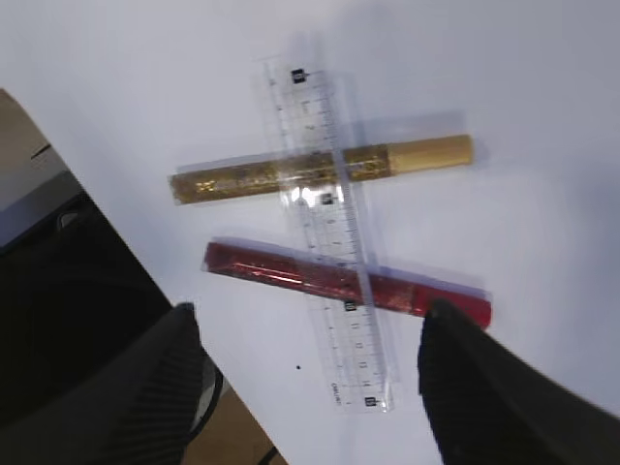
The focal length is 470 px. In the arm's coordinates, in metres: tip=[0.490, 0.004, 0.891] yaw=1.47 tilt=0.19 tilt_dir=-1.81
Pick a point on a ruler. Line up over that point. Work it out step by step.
Ruler: pixel (328, 233)
Going straight down, the gripper lands at: (342, 198)
Error right in the picture ≈ -0.005 m
Error up in the picture ≈ -0.019 m
Picture right, in the arm's axes = (cos(yaw), sin(yaw)) = (cos(1.47), sin(1.47)) = (0.101, 0.995)
Picture up, in the arm's axes = (-sin(yaw), cos(yaw)) = (-0.995, 0.101)
Move = error right × picture right + error up × picture up = -0.005 × (0.101, 0.995) + (-0.019) × (-0.995, 0.101) = (0.018, -0.007) m
Goal = tip + move = (0.490, 0.004) + (0.018, -0.007) = (0.508, -0.003) m
Length of the move = √(0.018² + (-0.007)²) = 0.019 m
Lined up to begin with (within 0.02 m)? 0.019 < 0.02, so yes
